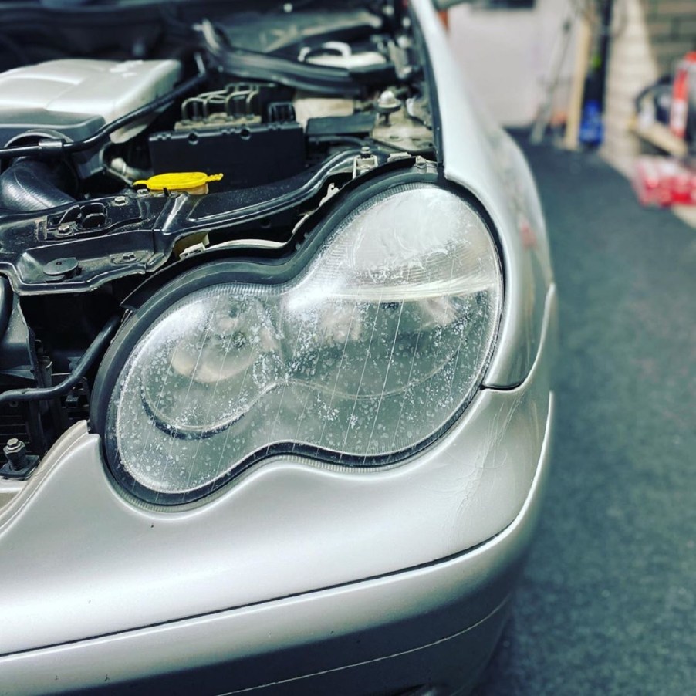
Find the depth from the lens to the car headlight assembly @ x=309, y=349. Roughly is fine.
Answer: about 1.06 metres
